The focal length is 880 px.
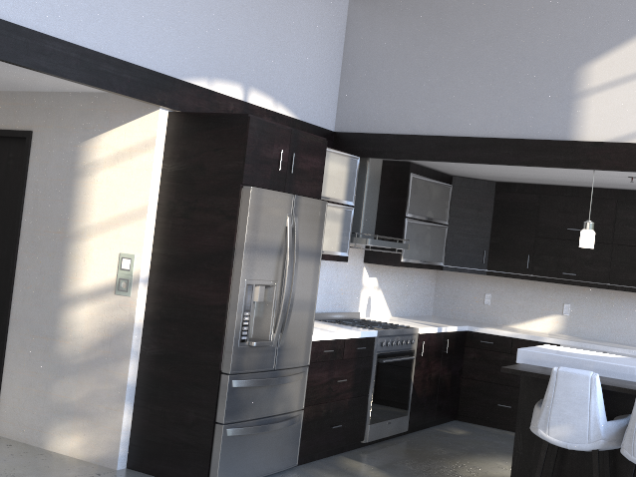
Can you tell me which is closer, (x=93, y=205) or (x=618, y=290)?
(x=93, y=205)

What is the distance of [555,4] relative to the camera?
6206 mm

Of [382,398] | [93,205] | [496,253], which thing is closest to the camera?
[93,205]

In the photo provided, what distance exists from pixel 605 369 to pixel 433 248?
297 centimetres

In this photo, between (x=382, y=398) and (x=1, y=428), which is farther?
(x=382, y=398)

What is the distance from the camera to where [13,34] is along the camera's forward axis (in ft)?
14.6

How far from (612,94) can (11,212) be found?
418 cm

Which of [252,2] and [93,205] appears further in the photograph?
[252,2]

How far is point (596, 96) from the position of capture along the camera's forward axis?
19.7 feet

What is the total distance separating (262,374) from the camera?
17.7 feet

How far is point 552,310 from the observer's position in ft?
27.6

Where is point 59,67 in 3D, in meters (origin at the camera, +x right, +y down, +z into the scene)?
(-1.35, -0.90, 4.71)

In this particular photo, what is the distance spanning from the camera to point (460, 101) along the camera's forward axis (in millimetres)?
6550

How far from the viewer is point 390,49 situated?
6894mm

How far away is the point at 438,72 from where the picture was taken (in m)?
6.66

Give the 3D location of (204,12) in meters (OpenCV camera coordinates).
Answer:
(-0.72, -1.44, 5.67)

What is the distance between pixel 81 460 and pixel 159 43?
2.59 meters

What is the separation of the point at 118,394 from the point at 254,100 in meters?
2.18

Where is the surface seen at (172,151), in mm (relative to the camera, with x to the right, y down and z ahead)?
(-881, -533, 5447)

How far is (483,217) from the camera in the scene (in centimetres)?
843

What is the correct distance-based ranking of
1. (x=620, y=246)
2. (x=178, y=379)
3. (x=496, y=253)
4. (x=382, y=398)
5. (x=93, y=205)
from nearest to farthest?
(x=178, y=379) < (x=93, y=205) < (x=382, y=398) < (x=620, y=246) < (x=496, y=253)

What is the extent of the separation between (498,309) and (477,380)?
0.92m

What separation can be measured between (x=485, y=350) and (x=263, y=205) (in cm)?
359
